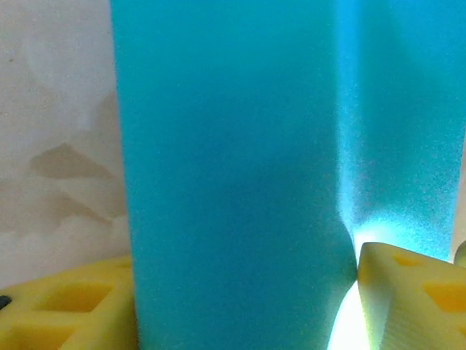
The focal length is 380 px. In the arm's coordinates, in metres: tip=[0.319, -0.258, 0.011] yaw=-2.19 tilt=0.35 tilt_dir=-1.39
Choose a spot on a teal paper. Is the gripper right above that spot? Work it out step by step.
Teal paper: at (296, 24)
Spot straight below the gripper: (266, 260)
Gap right in the image ≈ 0.000 m
Gap up in the image ≈ 0.055 m
Image right, in the arm's axes = (cos(yaw), sin(yaw)) = (cos(-2.19), sin(-2.19)) = (-0.580, -0.814)
Image up, in the arm's axes = (-sin(yaw), cos(yaw)) = (0.814, -0.580)
Move = gap right · image right + gap up · image up = 0.000 · (-0.580, -0.814) + 0.055 · (0.814, -0.580) = (0.045, -0.032) m
Target = tip + move = (0.319, -0.258) + (0.045, -0.032) = (0.364, -0.290) m
Length of the move = √(0.045² + (-0.032)²) = 0.055 m
Lined up (within 0.02 m)? 0.055 ≥ 0.02, so no
